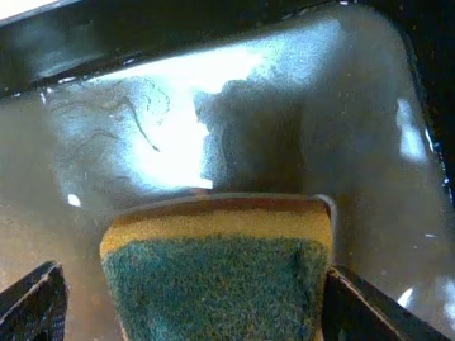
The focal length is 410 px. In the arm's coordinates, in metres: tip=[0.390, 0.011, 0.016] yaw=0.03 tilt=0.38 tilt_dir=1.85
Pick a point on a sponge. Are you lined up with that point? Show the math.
Sponge: at (216, 261)
Where the gripper would land: (190, 286)
Gap right in the picture ≈ 0.006 m
Gap up in the picture ≈ 0.009 m
Picture right, in the arm's axes = (cos(yaw), sin(yaw)) = (cos(0.03), sin(0.03)) = (1.000, 0.030)
Picture up, in the arm's axes = (-sin(yaw), cos(yaw)) = (-0.030, 1.000)
Move = gap right × picture right + gap up × picture up = 0.006 × (1.000, 0.030) + 0.009 × (-0.030, 1.000) = (0.006, 0.009) m
Goal = tip + move = (0.390, 0.011) + (0.006, 0.009) = (0.396, 0.020) m
Length of the move = √(0.006² + 0.009²) = 0.011 m
Lined up (within 0.02 m)? 0.011 < 0.02, so yes
